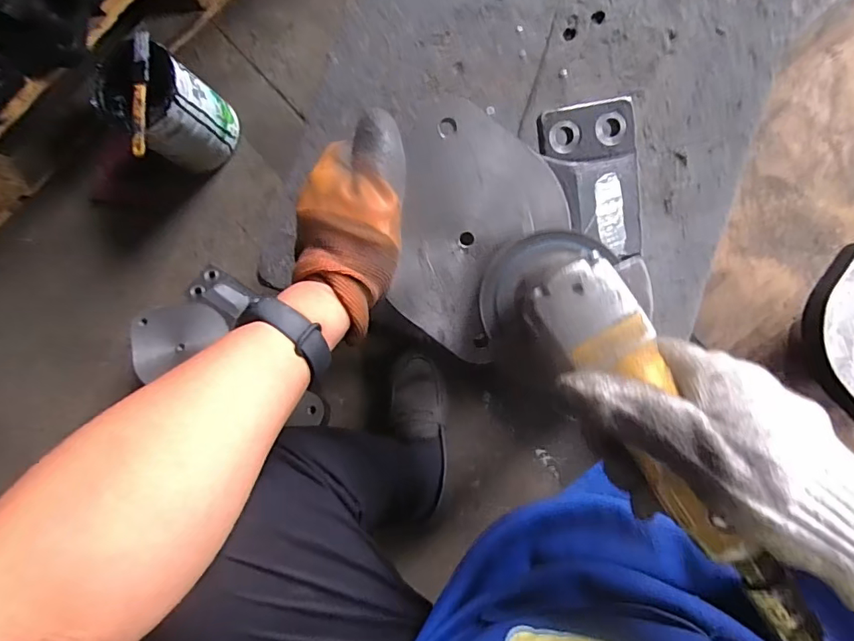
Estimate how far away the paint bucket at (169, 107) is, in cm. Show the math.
Endpoints: (103, 61), (223, 165)
Actual size ≈ 22.6 cm
Size in pixels = √((223 − 103)² + (165 − 61)²) = 159 px
Focal length ≈ 490 px
Distance = focal length × actual size / size in pixels = 490 × 22.6 / 159 = 69.6 cm
